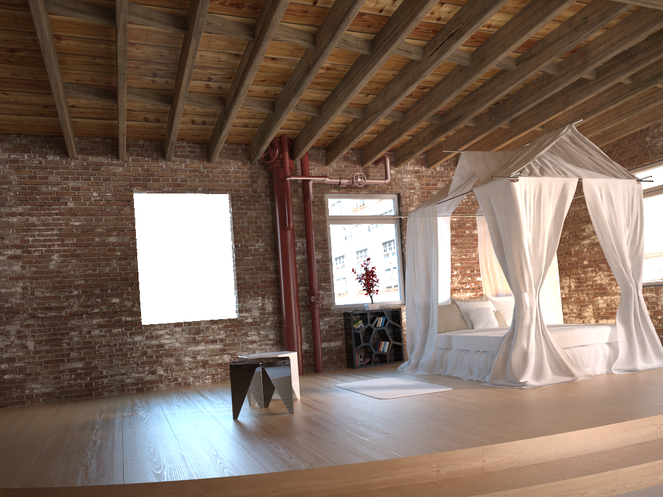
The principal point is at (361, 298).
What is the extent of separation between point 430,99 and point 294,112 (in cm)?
172

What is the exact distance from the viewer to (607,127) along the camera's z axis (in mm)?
8189

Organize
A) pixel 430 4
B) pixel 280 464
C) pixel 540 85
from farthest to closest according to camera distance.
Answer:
pixel 540 85, pixel 430 4, pixel 280 464

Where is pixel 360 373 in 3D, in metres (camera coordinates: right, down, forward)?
(0.01, 1.03, 7.84)

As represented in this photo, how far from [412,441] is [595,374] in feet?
10.2

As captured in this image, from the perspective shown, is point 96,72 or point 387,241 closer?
point 96,72

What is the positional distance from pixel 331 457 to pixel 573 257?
24.8ft

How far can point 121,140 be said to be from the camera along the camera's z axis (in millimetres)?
6918

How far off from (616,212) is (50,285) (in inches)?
268

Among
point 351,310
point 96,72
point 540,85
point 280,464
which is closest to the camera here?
point 280,464

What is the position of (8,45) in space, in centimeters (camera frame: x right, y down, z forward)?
(-317, -227, 514)

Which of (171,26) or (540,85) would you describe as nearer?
(171,26)

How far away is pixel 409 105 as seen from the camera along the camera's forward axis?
7391 millimetres

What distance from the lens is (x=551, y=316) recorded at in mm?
7929

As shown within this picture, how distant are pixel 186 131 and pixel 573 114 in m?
5.29

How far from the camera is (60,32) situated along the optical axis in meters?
5.02

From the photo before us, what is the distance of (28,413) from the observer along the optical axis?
6357mm

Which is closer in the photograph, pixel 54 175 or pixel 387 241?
pixel 54 175

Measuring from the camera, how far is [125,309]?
7.53 m

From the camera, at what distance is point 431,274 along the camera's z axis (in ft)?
23.8

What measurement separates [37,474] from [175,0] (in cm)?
377

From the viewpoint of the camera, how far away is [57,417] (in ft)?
19.3

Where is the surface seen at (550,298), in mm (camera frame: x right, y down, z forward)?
(2630, 2, 7902)
